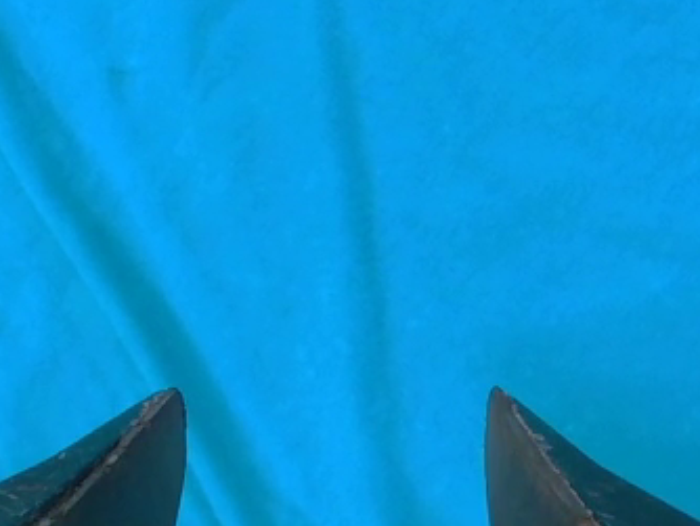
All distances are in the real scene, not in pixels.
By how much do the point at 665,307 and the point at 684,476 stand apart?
5.0 centimetres

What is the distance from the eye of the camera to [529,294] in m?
0.24

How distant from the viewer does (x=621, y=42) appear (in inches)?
9.32

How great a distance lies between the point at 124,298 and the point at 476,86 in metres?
0.13

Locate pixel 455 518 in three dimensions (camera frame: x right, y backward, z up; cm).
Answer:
(3.3, -24.9, -7.9)

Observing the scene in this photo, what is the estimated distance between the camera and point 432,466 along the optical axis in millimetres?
251

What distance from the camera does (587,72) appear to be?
239mm

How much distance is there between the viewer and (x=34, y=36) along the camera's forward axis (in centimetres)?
27.6

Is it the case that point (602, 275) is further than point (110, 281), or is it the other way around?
point (110, 281)

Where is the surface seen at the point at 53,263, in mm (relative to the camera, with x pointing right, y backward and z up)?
(-99, -277, 0)

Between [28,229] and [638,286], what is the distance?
0.20 m

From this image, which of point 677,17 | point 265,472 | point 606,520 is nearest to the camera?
point 606,520

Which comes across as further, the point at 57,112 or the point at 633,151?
the point at 57,112

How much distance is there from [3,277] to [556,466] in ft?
0.75

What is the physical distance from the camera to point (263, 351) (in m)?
0.26

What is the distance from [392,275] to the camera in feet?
0.83

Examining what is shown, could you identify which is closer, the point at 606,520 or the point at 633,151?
the point at 606,520

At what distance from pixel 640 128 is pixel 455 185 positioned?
0.179 feet

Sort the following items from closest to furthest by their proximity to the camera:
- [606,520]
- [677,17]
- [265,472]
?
[606,520] < [677,17] < [265,472]

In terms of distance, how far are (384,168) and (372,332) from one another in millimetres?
50

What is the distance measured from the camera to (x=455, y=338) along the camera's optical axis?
0.815 ft

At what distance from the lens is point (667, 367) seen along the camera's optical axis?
0.773 feet

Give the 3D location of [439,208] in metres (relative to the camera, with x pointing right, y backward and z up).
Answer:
(0.027, -0.249, 0.016)
